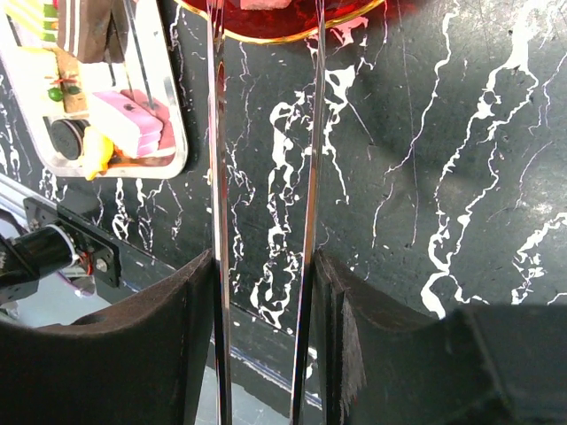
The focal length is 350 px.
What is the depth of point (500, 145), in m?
0.202
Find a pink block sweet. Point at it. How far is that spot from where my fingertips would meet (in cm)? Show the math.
Where the fingertips would meet: pixel (265, 255), depth: about 14.9 cm
Pink block sweet: pixel (135, 130), depth: about 30.7 cm
Forward = object depth - fingertip depth = 30.7 - 14.9 = 15.8 cm
Right of the fingertips: about -12.4 cm
Down from the fingertips: about -9.2 cm
Total distance = sqrt(forward^2 + right^2 + down^2) = sqrt(15.8^2 + (-12.4)^2 + (-9.2)^2) = 22.1 cm
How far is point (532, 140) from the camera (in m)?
0.194
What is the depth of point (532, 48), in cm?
18.0
